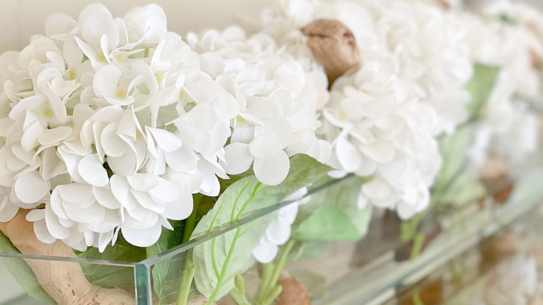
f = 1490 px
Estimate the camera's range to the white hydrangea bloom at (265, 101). 99.8 centimeters.
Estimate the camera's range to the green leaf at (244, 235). 105.0 centimeters.
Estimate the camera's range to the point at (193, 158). 94.7 centimeters.
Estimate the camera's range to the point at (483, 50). 146.1 centimeters.
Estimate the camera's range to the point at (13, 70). 98.3 centimeters.
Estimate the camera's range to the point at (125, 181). 93.4 centimeters.
